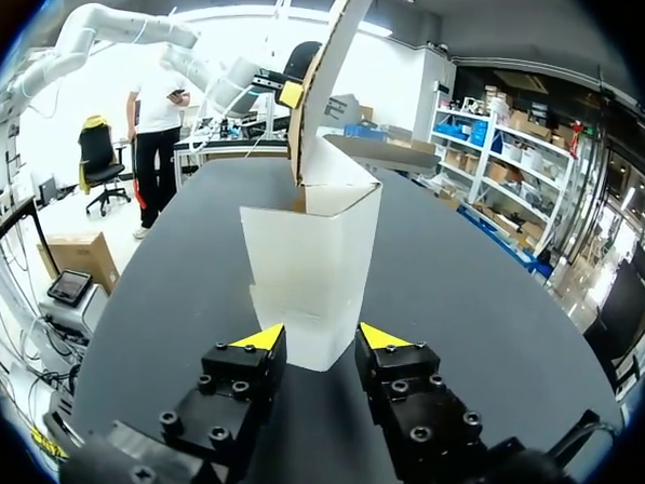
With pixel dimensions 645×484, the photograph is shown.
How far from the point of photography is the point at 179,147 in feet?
3.694

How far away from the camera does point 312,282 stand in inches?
3.70

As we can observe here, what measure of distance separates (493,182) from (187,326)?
118.32 inches

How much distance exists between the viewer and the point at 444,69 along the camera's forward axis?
2577 mm

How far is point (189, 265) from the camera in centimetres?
23.7

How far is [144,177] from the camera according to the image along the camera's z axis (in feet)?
4.559

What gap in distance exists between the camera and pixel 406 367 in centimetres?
6.9

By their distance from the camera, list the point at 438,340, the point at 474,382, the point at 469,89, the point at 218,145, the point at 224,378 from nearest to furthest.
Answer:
the point at 224,378, the point at 474,382, the point at 438,340, the point at 218,145, the point at 469,89

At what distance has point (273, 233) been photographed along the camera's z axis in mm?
86

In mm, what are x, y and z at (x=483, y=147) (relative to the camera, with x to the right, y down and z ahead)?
(1991, -1185, 2121)

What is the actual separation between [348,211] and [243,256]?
215 millimetres

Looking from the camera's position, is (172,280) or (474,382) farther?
(172,280)

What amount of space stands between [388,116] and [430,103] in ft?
2.562

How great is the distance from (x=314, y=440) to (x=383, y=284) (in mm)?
187

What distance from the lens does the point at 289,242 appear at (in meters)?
0.087

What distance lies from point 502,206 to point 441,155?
4.253 ft

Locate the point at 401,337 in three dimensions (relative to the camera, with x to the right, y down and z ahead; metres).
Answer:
(0.075, 0.091, 0.194)

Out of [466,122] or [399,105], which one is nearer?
[466,122]

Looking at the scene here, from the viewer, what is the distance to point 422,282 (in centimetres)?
27.2

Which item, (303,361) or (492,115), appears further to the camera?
(492,115)

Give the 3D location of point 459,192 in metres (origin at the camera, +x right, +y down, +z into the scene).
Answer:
(1.768, -0.643, 2.508)

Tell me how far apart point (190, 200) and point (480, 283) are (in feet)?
1.742

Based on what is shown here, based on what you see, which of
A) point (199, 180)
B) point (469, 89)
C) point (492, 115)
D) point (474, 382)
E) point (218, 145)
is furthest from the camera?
point (469, 89)
